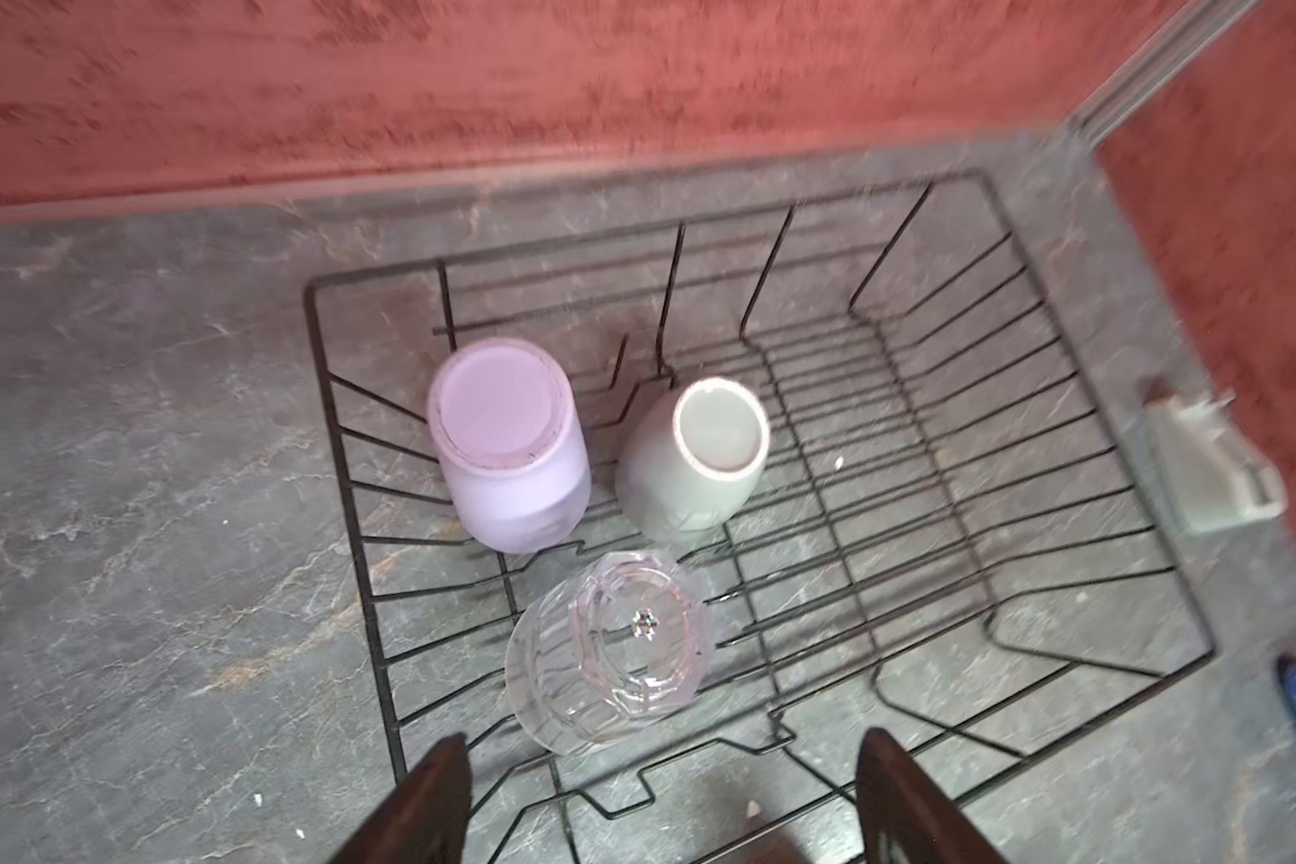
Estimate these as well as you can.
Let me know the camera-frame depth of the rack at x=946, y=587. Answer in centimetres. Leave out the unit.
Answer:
42.9
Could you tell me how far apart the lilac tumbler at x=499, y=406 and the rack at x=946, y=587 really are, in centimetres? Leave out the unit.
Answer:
37.3
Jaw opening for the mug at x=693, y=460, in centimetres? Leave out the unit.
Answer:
6.7
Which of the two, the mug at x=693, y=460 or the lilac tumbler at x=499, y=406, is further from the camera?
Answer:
mug
